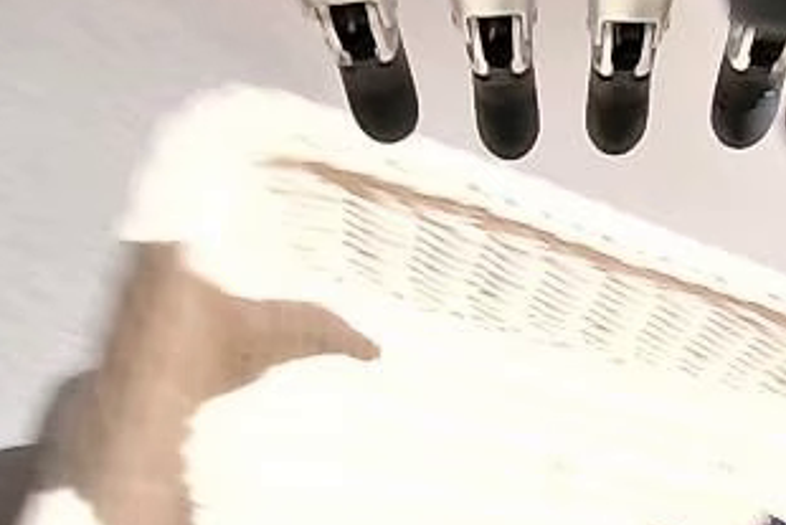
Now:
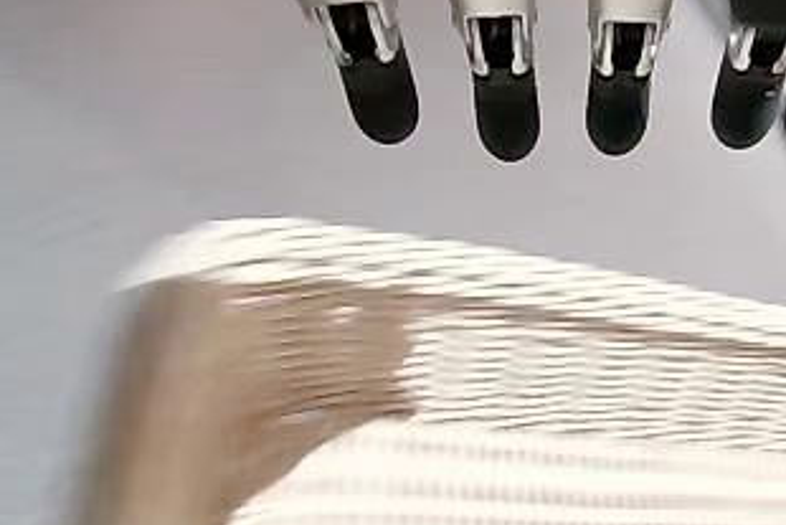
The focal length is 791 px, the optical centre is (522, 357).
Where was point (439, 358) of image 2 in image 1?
[431, 264]
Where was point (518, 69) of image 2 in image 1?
on the gripper
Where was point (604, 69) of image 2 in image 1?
on the gripper
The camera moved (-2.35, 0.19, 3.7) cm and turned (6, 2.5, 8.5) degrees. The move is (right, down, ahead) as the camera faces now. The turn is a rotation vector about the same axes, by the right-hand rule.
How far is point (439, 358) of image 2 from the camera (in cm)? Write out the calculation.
Same point in image 1: (431, 264)
Lens distortion: small
Without the rotation = (431, 264) rotated by (-6, -2.5, -8.5) degrees = (390, 364)
Disparity in x = 390 - 439 = -49 px
Pixels from centre = 390 - 522 = -132 px
Depth = (focal length * move right - pixels from centre * move ahead) / disparity = (791 * (-2.35) - (-132) * 3.7) / (-49) = (-1858.85 - (-488.4)) / (-49) = -1370.45 / (-49) = 28.0 cm
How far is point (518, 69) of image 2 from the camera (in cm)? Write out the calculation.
Same point in image 1: it moves with the camera, so can't triangulate
Estimated depth: about 16.4 cm
